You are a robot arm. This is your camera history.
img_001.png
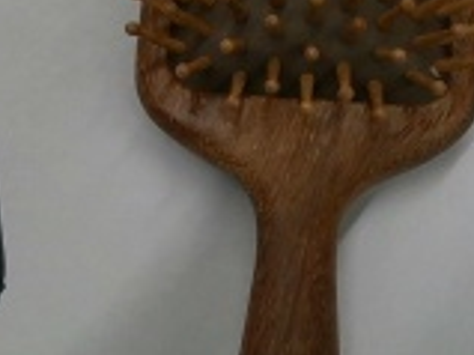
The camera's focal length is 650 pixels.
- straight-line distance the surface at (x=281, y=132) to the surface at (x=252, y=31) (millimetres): 24
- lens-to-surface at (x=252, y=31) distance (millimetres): 143
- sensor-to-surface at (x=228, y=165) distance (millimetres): 147
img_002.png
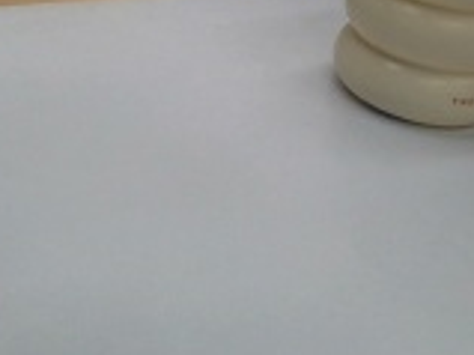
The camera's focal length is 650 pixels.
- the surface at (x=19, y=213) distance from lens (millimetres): 252
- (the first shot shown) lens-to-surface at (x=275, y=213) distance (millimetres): 142
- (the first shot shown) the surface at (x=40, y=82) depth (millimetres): 169
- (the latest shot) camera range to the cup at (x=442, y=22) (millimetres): 313
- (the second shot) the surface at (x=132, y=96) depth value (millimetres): 336
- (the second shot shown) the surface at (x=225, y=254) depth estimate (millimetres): 248
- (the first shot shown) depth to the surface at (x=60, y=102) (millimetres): 167
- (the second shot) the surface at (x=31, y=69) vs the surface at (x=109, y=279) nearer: surface at (x=109, y=279)
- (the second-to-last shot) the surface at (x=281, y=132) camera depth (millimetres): 146
